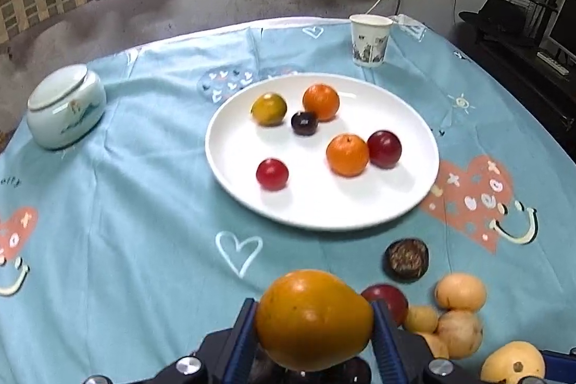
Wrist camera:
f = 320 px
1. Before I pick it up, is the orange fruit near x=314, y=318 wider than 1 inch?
yes
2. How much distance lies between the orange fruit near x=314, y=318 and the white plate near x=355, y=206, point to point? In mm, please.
221 millimeters
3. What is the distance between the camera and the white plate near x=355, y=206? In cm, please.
31.1 centimeters
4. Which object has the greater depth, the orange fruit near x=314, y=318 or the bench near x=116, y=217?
the bench
